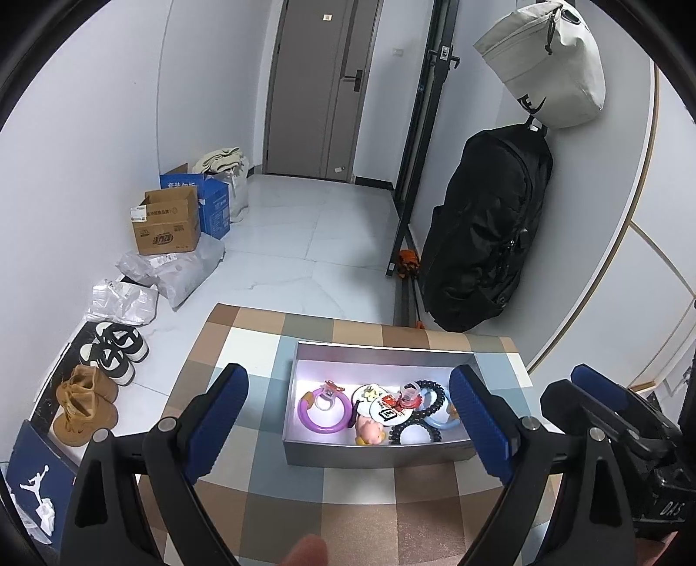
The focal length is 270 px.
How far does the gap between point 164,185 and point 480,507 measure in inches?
56.00

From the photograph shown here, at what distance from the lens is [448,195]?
0.54 metres

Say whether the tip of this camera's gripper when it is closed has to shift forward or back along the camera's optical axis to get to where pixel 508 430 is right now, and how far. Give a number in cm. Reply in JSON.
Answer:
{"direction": "back", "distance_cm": 6.6}

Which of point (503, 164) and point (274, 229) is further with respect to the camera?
point (274, 229)

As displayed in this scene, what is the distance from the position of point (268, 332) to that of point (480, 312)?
1.329 ft

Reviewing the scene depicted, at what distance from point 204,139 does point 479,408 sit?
1.75 m

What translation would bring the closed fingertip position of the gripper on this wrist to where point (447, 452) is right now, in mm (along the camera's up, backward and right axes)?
(-96, -57, 85)

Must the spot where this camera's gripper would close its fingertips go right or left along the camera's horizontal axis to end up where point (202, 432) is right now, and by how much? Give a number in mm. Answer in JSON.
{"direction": "left", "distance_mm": 45}

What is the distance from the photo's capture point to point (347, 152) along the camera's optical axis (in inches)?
84.01

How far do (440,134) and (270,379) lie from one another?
1266 mm

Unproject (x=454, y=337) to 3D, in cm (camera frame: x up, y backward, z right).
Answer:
(-5.7, -35.3, 15.1)

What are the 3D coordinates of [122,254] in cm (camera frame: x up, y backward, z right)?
(17.0, -78.3, -90.1)

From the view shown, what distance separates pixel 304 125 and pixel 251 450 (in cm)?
243.3

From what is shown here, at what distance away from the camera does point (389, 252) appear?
4.575ft

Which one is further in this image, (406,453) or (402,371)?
(402,371)

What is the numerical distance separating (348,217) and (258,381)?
154.2 cm

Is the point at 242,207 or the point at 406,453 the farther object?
the point at 242,207

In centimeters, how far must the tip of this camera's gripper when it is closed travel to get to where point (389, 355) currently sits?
12.5

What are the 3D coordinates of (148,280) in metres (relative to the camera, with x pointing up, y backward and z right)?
(0.062, -0.813, -0.750)

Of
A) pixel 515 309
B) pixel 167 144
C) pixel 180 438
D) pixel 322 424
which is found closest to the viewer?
pixel 180 438

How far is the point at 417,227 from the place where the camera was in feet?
4.33

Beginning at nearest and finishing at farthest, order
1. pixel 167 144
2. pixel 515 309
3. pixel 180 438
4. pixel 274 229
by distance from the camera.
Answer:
1. pixel 180 438
2. pixel 515 309
3. pixel 167 144
4. pixel 274 229

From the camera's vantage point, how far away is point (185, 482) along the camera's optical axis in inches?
1.79

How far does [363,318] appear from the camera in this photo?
97.7 cm

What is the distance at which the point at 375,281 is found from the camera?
117.2 centimetres

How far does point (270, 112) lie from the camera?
1.89 metres

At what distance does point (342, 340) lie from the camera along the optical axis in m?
0.33
